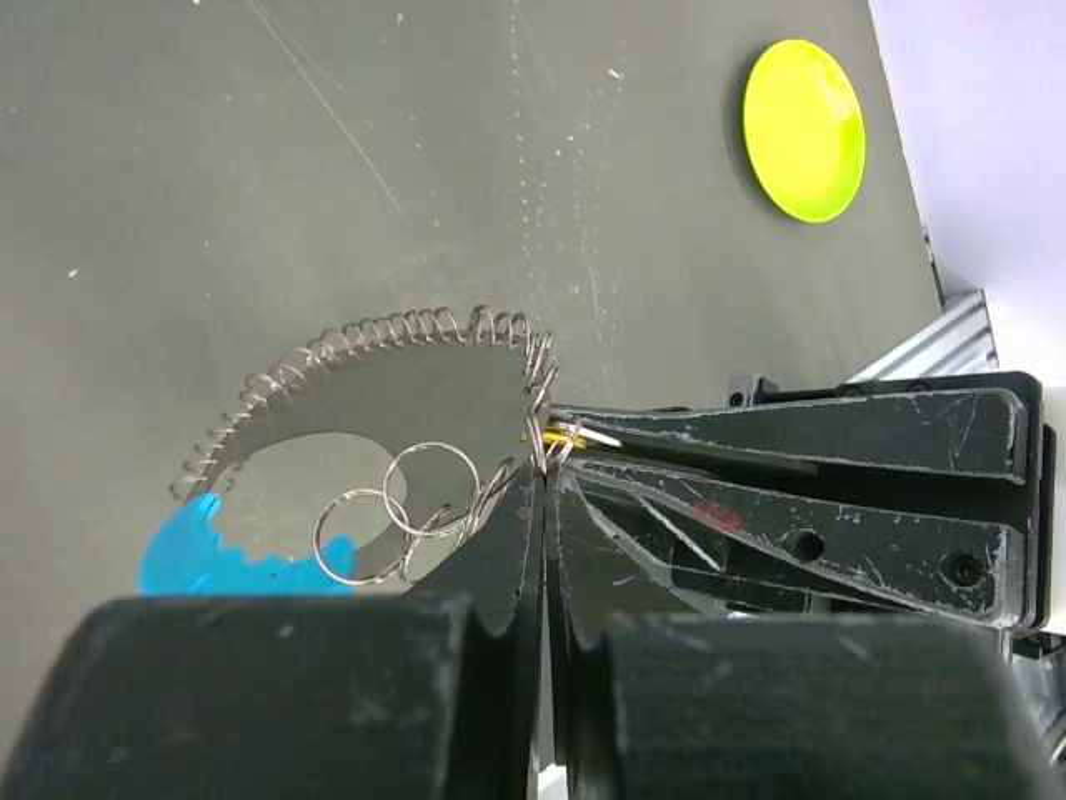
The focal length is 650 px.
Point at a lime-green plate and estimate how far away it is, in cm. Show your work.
Location: (805, 109)
Edge pixels: (803, 40), (803, 220)
Size in pixels = 220 − 40 = 180 px
True size ≈ 15.2 cm
Distance from the camera = focal length × true size ÷ size in pixels = 650 × 15.2 ÷ 180 = 54.9 cm
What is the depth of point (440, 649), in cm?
3.4
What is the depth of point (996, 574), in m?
0.136
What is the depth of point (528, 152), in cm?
44.1
